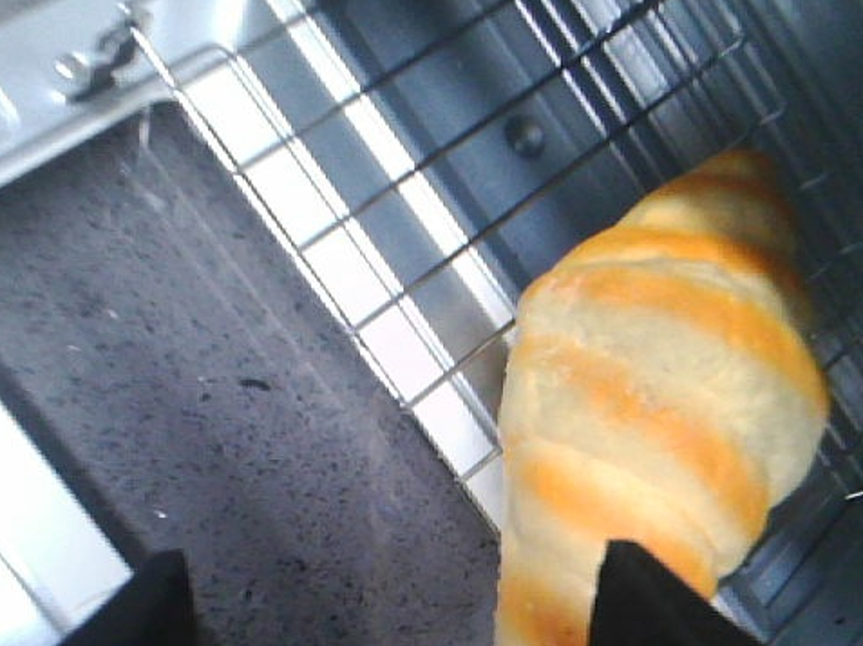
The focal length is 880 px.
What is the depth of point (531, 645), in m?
0.201
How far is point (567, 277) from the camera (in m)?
0.202
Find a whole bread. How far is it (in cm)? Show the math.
Position in the image: (663, 408)
Edge pixels: (501, 440), (816, 446)
Span in pixels = √((816 - 501)² + (446 - 440)²) = 315 px
Physical span ≈ 7.3 cm
Depth = focal length × physical span / span in pixels = 880 × 7.3 / 315 = 20.4 cm
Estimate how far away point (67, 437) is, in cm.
25.3
